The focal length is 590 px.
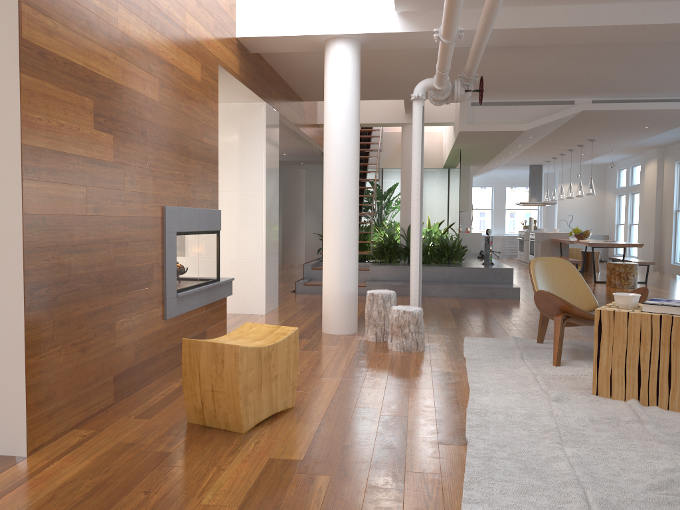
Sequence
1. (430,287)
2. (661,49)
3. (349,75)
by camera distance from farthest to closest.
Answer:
(430,287), (661,49), (349,75)

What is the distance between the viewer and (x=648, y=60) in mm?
6063

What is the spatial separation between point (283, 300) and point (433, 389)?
4.20 metres

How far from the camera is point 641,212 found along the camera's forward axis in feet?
46.2

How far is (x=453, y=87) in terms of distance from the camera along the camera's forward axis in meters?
5.53

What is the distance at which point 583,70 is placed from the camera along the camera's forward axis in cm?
648

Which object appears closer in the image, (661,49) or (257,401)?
(257,401)

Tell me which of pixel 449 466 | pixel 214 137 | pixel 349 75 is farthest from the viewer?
pixel 349 75

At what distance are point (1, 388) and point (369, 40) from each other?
4064 mm

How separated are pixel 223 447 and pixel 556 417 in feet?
5.50

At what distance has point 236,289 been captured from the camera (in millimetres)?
6417

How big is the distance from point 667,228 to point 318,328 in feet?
33.2

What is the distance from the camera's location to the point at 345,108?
5.18 meters

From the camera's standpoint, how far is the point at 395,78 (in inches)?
274

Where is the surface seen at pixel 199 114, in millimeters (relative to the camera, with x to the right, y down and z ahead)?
(-1041, -1041, 4363)

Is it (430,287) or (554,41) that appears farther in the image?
(430,287)

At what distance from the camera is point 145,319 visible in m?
3.54

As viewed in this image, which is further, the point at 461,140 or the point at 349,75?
the point at 461,140

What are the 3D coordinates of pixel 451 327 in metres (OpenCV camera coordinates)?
(1.08, 0.70, 5.73)

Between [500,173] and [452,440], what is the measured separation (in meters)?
15.8

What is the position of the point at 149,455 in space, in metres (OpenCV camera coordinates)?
(-0.81, 0.86, 2.51)

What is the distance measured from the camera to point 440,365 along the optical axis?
416 cm

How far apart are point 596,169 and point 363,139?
7.93 metres
